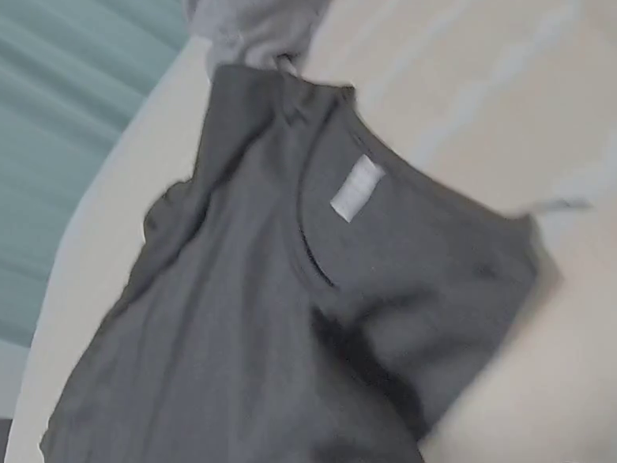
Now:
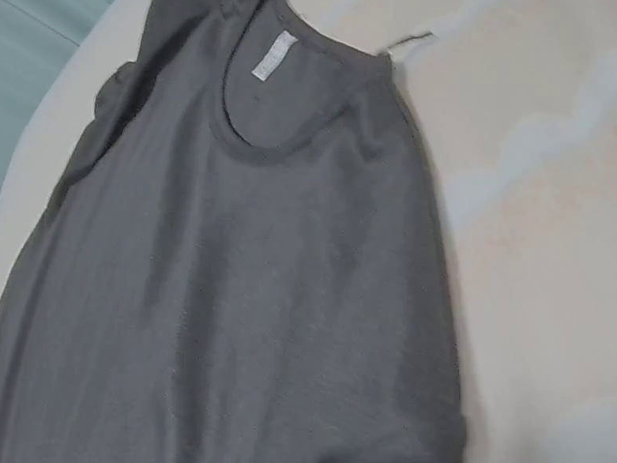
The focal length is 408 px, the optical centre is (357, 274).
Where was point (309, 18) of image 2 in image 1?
[395, 145]
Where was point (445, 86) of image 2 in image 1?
[613, 275]
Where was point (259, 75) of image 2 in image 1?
[341, 212]
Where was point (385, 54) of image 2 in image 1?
[527, 218]
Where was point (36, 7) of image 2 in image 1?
[74, 101]
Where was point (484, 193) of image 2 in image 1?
out of view
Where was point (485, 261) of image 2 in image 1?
out of view
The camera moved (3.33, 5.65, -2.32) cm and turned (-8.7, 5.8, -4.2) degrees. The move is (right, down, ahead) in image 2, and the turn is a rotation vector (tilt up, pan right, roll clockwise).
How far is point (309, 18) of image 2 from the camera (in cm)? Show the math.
In image 1: (395, 145)
Lens distortion: too large to triangulate
Depth by eye: about 21.2 cm
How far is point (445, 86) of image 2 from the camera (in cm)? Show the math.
In image 1: (613, 275)
Lens distortion: too large to triangulate
Depth by eye: about 13.9 cm
